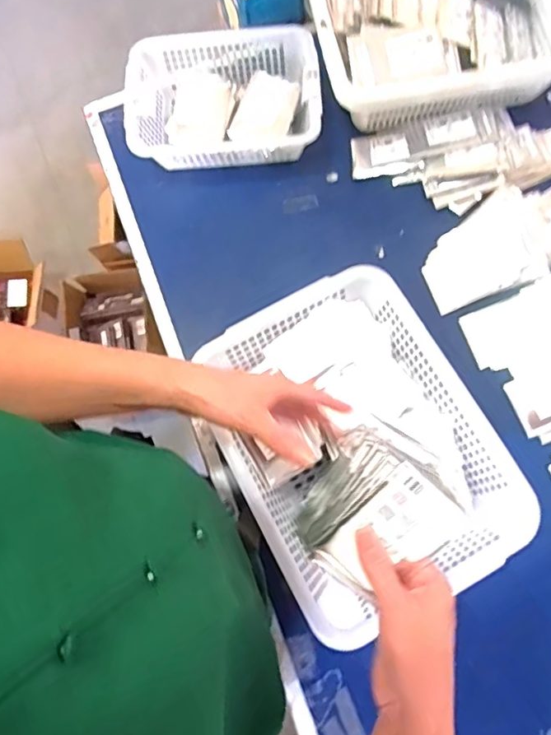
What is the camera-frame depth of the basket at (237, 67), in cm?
79.3
